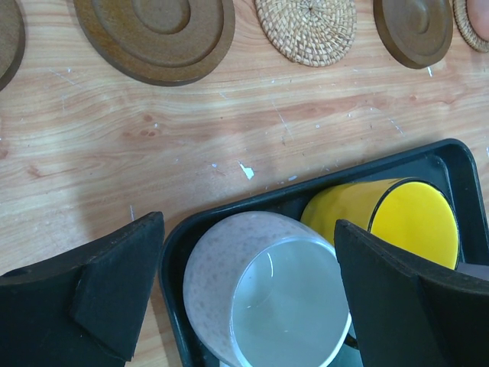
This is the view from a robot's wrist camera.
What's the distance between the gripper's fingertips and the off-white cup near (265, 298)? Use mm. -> approx 103 mm
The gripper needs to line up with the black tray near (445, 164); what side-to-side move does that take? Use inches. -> Roughly 8.7 in to the right.
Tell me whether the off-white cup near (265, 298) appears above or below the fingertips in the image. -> The off-white cup near (265, 298) appears below the fingertips in the image.
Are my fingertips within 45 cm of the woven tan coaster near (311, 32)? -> Yes
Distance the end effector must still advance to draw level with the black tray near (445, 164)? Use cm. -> Something like 15.7 cm.
